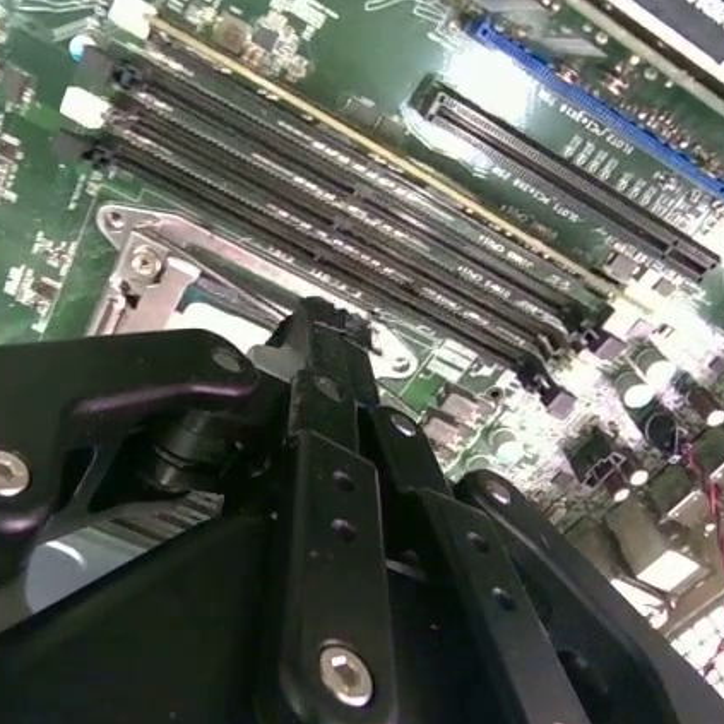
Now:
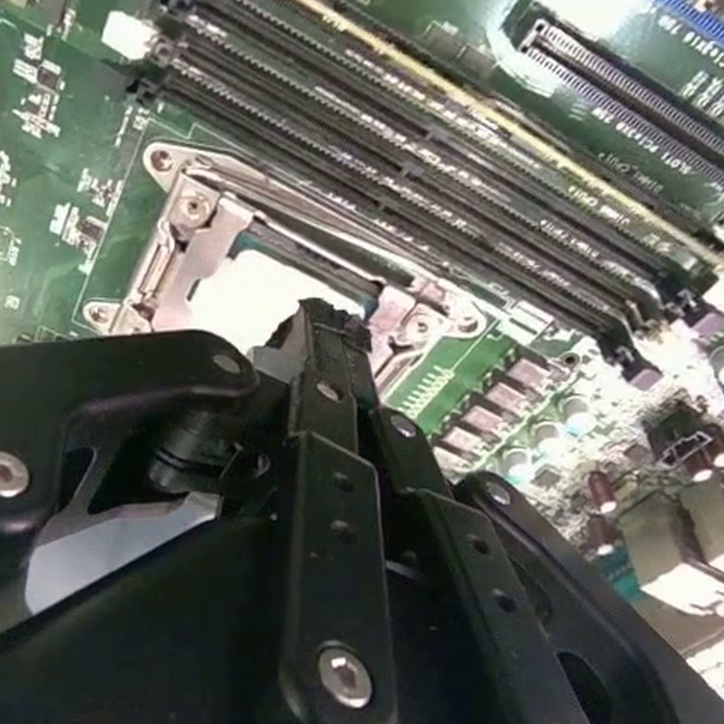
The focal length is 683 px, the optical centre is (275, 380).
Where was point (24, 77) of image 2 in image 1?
out of view
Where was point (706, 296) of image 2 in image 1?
[604, 327]
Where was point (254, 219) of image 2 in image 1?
[200, 274]
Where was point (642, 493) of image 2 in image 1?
[572, 520]
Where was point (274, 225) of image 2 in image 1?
[220, 278]
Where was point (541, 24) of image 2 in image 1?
[443, 96]
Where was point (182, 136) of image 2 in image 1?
[132, 199]
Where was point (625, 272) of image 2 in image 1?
[534, 310]
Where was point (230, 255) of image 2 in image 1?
[178, 309]
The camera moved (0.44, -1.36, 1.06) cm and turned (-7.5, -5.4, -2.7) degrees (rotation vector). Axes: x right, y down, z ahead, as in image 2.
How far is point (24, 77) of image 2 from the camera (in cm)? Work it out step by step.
Match in image 1: out of view, so can't triangulate
Depth ≈ 16.6 cm
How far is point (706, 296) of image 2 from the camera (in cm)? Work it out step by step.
Match in image 1: (604, 327)
Lens distortion: small
Without the rotation = (604, 327) rotated by (7.5, 5.4, 2.7) degrees = (699, 249)
Shift in y = 249 - 296 = -47 px
Pixels from centre = 249 - 380 = -131 px
Depth = (focal length · move down - pixels from centre · move ahead) / shift = (683 · (-1.36) - (-131) · 1.06) / (-47) = (-928.88 - (-138.86)) / (-47) = -790.02 / (-47) = 16.8 cm
